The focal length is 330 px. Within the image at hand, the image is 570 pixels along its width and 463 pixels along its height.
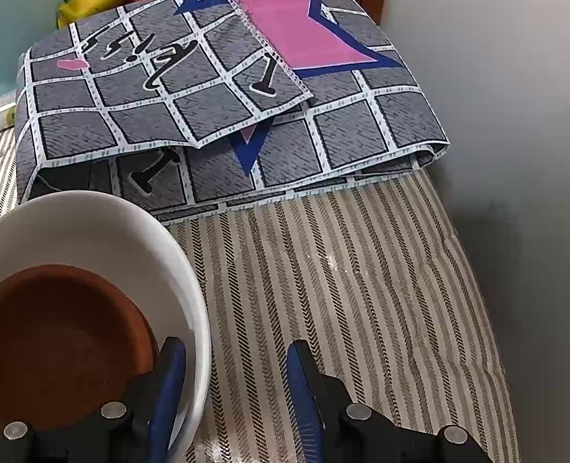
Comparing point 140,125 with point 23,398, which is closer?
point 23,398

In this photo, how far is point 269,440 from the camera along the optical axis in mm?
122

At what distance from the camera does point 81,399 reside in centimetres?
8.8

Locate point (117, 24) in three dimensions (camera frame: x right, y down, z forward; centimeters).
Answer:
(-10.9, -15.0, 17.9)

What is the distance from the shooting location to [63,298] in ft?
0.322

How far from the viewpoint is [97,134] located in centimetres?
13.4

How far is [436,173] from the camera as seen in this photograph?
37.1 centimetres

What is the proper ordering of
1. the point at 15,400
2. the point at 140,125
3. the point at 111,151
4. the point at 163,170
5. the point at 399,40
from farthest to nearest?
1. the point at 399,40
2. the point at 163,170
3. the point at 140,125
4. the point at 111,151
5. the point at 15,400

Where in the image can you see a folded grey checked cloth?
(229, 112)

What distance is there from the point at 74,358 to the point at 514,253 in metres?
0.342

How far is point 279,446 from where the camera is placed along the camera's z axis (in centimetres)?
12.1

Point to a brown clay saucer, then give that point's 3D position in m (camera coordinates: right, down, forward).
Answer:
[51,338], at (-0.083, 0.038, 0.094)

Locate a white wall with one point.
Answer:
(525,112)

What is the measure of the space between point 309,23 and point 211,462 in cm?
26.0

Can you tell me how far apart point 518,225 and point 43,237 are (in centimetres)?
34.9

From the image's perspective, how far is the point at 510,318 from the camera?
270 millimetres

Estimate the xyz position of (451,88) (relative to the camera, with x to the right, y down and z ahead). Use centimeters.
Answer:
(18.5, -15.7, 30.6)

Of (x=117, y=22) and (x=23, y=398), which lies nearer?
(x=23, y=398)

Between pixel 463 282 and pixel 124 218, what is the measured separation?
177 mm

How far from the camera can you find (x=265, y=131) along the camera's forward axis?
0.619 ft
